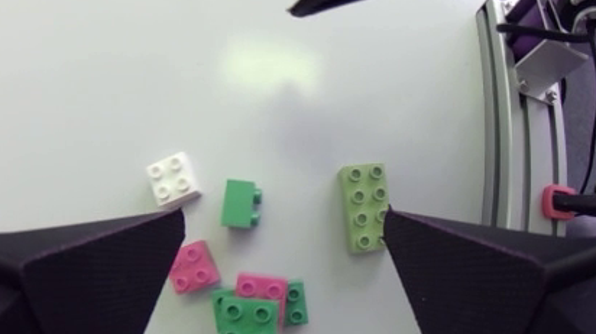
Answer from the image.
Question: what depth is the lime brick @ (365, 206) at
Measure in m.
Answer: 0.223

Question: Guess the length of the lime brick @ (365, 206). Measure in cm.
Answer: 6.3

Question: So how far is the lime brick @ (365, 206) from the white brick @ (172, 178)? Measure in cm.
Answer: 13.9

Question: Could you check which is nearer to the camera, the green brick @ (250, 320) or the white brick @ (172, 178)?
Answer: green brick

